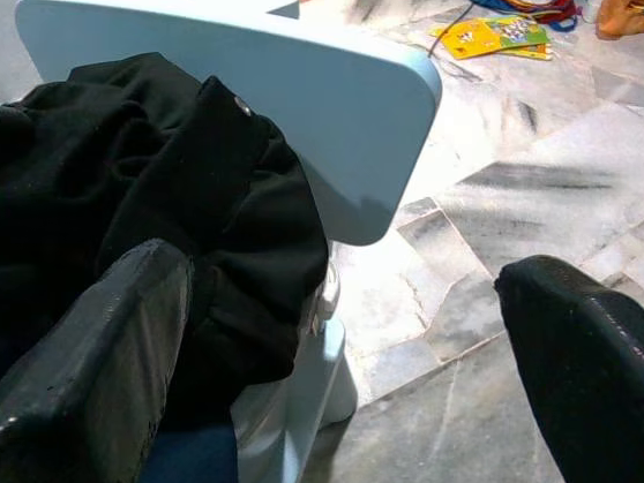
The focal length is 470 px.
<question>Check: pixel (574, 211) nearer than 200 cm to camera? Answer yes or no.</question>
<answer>yes</answer>
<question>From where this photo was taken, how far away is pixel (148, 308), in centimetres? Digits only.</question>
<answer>7.4</answer>
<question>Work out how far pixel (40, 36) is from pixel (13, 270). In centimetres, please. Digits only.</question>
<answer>26.5</answer>
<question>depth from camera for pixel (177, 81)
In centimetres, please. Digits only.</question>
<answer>30.9</answer>
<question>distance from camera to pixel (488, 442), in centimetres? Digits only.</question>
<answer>73.8</answer>
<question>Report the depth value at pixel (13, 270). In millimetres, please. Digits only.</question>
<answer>220</answer>
